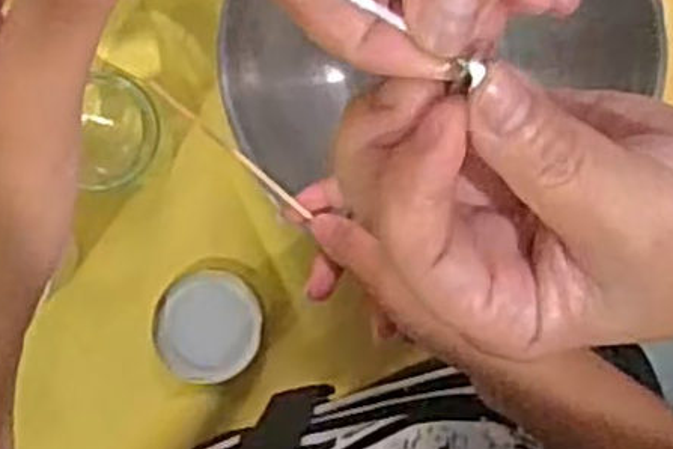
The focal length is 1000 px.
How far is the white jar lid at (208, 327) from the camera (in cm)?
64.3
